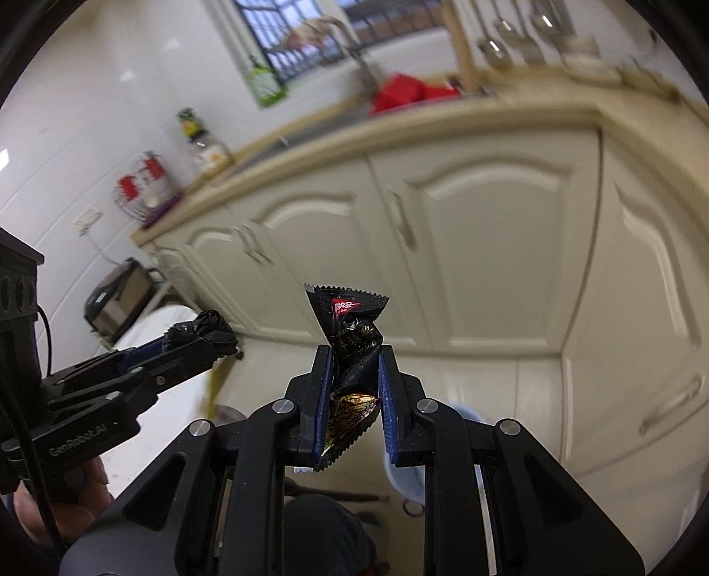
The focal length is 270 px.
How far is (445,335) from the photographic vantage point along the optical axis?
813 millimetres

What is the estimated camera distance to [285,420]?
7.2 centimetres

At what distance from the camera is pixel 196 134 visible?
3.459ft

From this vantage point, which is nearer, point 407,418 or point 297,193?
point 407,418

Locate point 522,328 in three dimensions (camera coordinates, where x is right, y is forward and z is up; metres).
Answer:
(0.485, 0.669, -0.121)

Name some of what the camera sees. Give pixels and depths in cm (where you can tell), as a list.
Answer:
- rice cooker (118, 297): 79.1 cm
- black snack wrapper (355, 337): 12.2 cm
- bag (204, 335)

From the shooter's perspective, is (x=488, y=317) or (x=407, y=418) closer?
(x=407, y=418)

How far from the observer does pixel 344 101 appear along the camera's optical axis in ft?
2.919

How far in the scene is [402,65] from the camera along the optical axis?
72.6 cm

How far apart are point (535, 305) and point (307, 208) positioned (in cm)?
61.4

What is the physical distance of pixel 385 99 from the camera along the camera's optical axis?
52.4cm

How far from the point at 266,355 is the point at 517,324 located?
1.139 m

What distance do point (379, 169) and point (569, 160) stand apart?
35.5 centimetres

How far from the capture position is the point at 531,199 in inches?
15.99

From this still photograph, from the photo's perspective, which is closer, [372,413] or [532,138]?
[372,413]

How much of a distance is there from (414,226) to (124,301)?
1.096 metres

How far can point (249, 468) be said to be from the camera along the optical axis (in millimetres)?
52

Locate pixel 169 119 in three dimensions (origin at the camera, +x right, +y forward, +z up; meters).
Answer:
(-0.946, 0.991, 0.861)
